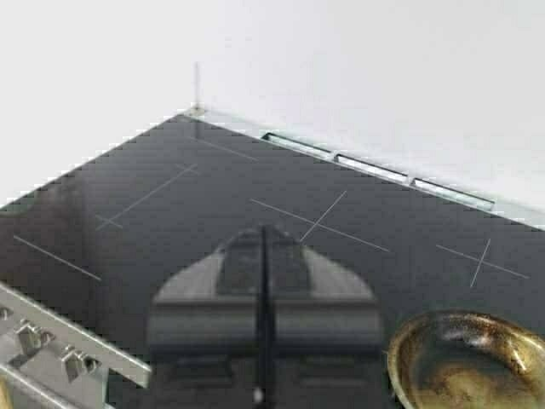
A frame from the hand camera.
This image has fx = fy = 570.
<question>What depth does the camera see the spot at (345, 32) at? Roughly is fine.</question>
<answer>Approximately 91cm</answer>
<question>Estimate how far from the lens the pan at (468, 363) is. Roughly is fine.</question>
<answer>Approximately 65cm</answer>
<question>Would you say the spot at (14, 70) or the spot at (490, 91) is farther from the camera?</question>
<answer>The spot at (14, 70)</answer>
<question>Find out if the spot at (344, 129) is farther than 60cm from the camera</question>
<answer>Yes</answer>
